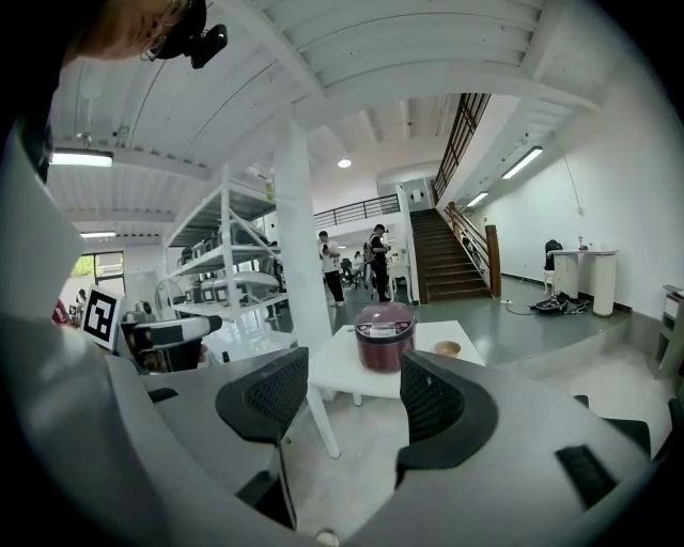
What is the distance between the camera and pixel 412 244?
276.7 cm

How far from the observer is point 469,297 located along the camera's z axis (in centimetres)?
259.0

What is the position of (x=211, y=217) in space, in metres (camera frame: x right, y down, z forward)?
(-1.271, -0.500, 1.169)

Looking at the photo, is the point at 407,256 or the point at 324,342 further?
the point at 407,256

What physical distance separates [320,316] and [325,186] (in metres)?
7.621

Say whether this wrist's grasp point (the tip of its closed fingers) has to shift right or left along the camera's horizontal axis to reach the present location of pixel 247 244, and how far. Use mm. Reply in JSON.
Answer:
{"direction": "left", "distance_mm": 748}

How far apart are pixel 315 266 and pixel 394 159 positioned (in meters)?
7.397

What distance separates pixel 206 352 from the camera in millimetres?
1049

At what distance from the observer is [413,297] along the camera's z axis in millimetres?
2933

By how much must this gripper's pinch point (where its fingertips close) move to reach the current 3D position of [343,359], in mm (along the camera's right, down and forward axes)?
(-25, 383, 639)

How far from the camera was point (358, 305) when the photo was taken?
364.1 cm

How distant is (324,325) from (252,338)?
766mm

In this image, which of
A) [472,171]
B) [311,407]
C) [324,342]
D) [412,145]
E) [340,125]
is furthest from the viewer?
[412,145]

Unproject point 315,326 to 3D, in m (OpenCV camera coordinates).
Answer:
(-0.287, 0.458, 1.301)

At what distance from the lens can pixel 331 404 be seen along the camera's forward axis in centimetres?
122.4

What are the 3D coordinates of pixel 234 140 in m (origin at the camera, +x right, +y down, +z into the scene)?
(-1.386, -1.582, 1.369)

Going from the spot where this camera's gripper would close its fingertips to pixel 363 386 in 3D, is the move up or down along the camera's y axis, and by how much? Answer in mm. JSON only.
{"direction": "down", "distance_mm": 387}

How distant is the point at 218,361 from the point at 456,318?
9.158 feet

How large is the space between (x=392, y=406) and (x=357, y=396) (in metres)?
0.312

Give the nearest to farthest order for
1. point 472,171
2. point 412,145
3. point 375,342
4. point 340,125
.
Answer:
point 375,342
point 472,171
point 340,125
point 412,145

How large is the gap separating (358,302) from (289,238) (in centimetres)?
286.4

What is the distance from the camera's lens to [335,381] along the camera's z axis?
0.588m

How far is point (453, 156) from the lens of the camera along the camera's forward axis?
315.6 cm

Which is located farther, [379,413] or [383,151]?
[383,151]

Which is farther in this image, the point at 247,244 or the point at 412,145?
the point at 412,145

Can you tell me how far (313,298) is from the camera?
4.281 ft

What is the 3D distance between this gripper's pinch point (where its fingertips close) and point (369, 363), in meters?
0.527
